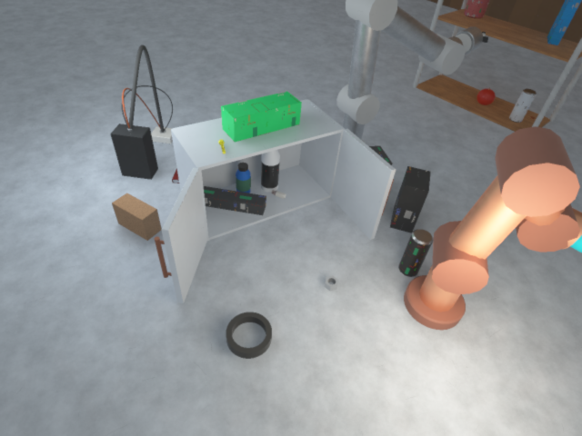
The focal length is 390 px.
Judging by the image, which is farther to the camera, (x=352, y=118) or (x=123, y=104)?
(x=352, y=118)

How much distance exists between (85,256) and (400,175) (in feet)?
3.312

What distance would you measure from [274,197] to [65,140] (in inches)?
31.05

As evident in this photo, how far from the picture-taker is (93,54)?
1917 millimetres

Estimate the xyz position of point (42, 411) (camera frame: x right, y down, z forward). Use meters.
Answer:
(-0.468, 0.364, 0.734)

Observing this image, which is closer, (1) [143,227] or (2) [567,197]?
(2) [567,197]

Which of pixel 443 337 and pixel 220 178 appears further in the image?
pixel 220 178

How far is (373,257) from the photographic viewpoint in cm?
107.4

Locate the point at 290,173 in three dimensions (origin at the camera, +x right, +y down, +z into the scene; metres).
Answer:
(-0.002, -0.152, 1.312)

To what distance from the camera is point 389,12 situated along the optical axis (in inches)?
42.31

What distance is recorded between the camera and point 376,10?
1049 mm

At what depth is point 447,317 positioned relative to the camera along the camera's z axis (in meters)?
0.908

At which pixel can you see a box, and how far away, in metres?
[136, 216], 1.013 metres

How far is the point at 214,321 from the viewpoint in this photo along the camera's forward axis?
35.31 inches

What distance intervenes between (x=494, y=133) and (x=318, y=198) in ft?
2.964

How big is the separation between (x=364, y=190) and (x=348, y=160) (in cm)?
9.8

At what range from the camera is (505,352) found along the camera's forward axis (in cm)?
89.1

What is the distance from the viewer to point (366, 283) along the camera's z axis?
100.6cm
